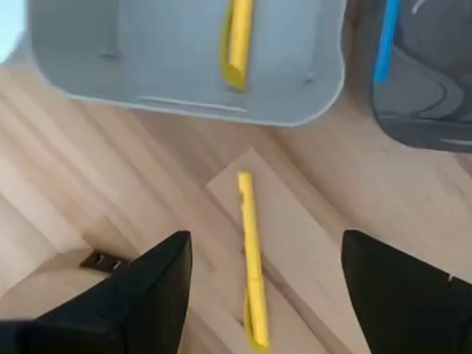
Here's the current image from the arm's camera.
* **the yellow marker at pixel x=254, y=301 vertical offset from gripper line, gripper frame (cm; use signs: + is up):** -11.1
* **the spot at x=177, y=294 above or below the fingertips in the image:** below
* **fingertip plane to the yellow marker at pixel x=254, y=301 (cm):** 12.2
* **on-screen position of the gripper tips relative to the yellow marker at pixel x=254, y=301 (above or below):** above
